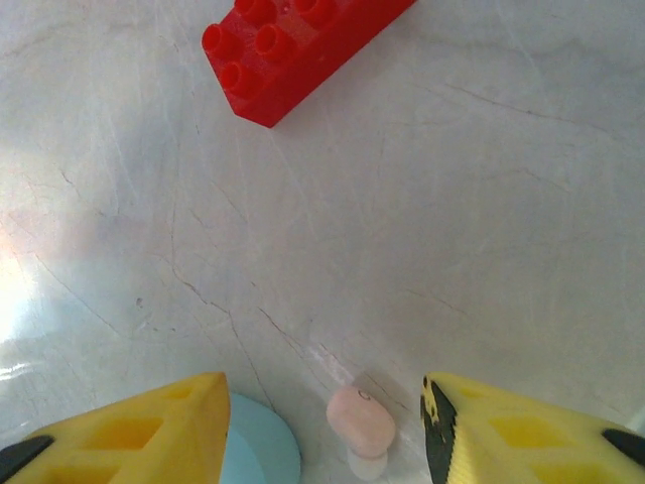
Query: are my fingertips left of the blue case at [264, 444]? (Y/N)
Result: N.
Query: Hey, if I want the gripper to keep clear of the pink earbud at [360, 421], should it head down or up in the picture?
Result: Up.
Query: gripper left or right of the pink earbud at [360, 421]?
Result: Left.
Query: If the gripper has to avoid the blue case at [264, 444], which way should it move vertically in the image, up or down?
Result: Up.
